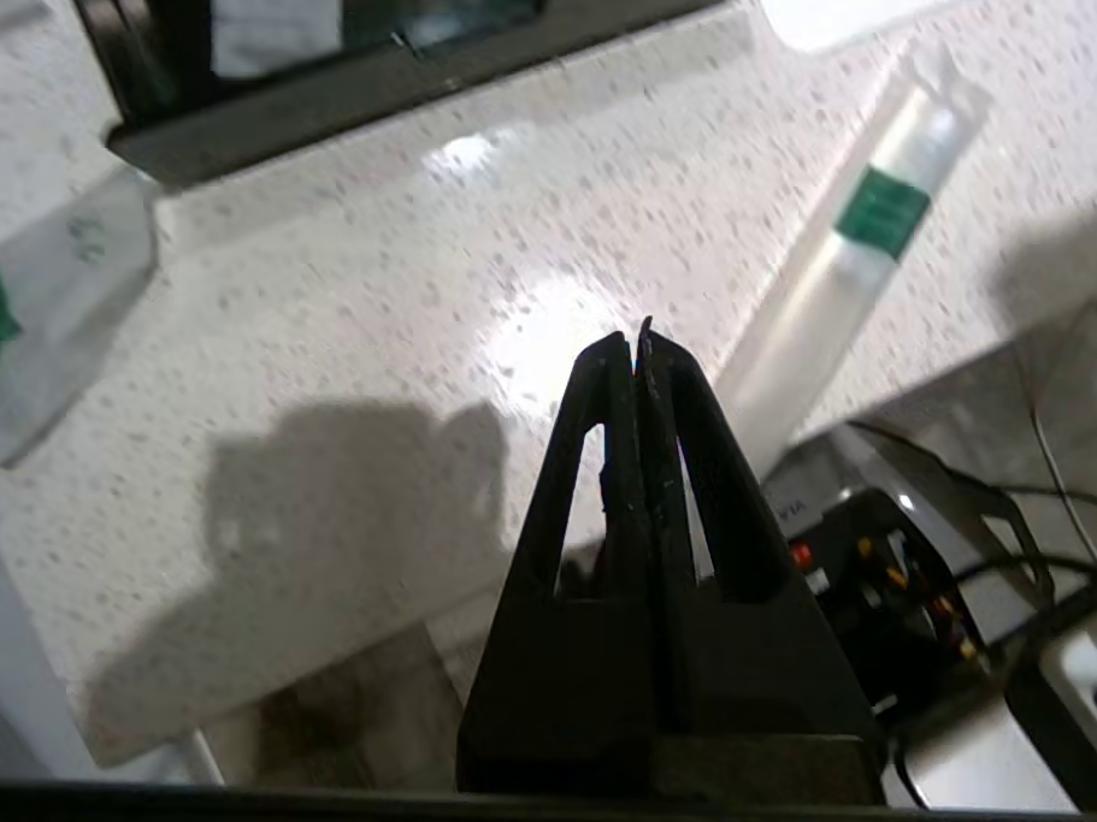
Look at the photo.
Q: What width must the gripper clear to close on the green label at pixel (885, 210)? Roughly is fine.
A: About 3 centimetres across.
